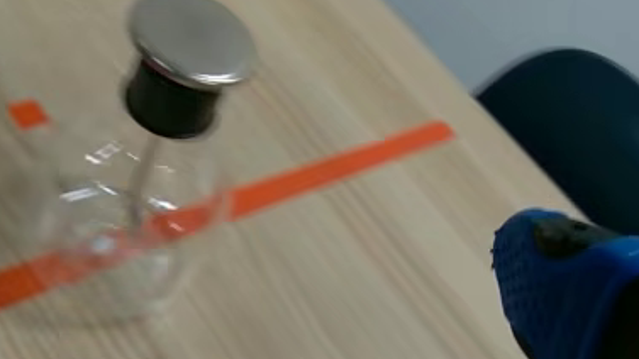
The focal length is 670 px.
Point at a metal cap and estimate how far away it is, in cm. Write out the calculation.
Position in the image: (187, 36)
Edge pixels: (133, 10), (253, 70)
Apparent size = sqrt((253 - 133)^2 + (70 - 10)^2) = 134 px
Real size ≈ 5.0 cm
Distance from the camera = focal length * real size / apparent size = 670 * 5.0 / 134 = 25.0 cm
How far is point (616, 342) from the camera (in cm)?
8.4
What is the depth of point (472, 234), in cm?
48.0
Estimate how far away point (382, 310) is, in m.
0.406
